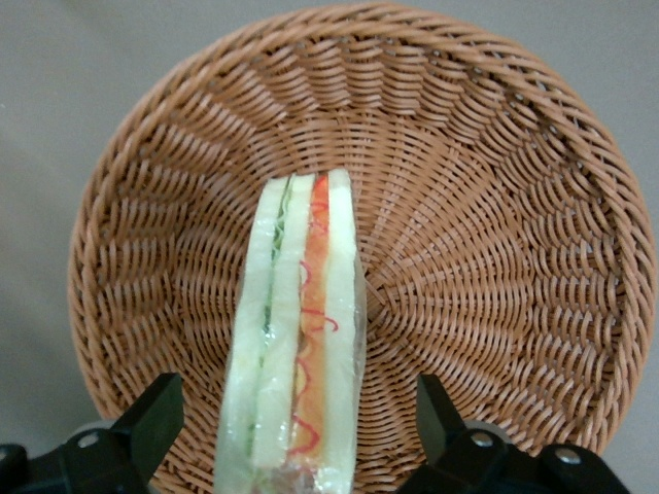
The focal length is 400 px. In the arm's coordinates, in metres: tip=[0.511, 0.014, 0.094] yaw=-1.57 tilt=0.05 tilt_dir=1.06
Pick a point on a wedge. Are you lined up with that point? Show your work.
Wedge: pixel (299, 340)
Where the gripper would land: (302, 380)
Error right in the picture ≈ -0.001 m
Error up in the picture ≈ 0.018 m
Picture right, in the arm's axes = (cos(yaw), sin(yaw)) = (cos(-1.57), sin(-1.57)) = (0.001, -1.000)
Picture up, in the arm's axes = (-sin(yaw), cos(yaw)) = (1.000, 0.001)
Move = error right * picture right + error up * picture up = -0.001 * (0.001, -1.000) + 0.018 * (1.000, 0.001) = (0.018, 0.001) m
New position = tip + move = (0.511, 0.014) + (0.018, 0.001) = (0.529, 0.015) m
Distance to move = sqrt(0.018^2 + 0.001^2) = 0.018 m
Lined up (within 0.02 m)? 0.018 < 0.02, so yes
